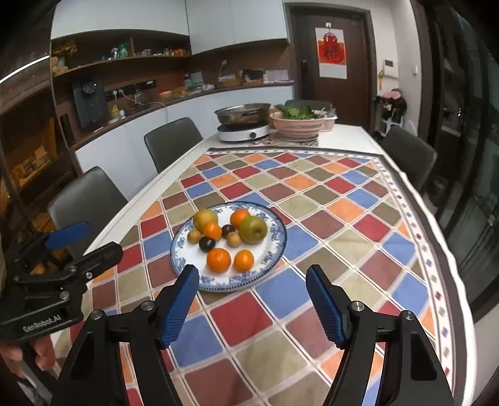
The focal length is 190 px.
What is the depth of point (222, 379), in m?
0.17
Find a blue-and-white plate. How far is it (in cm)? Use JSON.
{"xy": [184, 253], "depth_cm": 33.7}
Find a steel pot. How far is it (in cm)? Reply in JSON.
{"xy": [255, 113], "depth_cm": 71.2}
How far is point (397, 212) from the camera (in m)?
0.36
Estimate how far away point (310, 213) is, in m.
0.39
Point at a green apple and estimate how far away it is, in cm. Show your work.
Location: (252, 229)
Edge pixels: (242, 240), (263, 220)
Apparent span = √((263 - 242)² + (240 - 220)²) = 29 px
Real span ≈ 4.9 cm
Distance from the camera = focal length × real span / apparent span = 190 × 4.9 / 29 = 32.1 cm
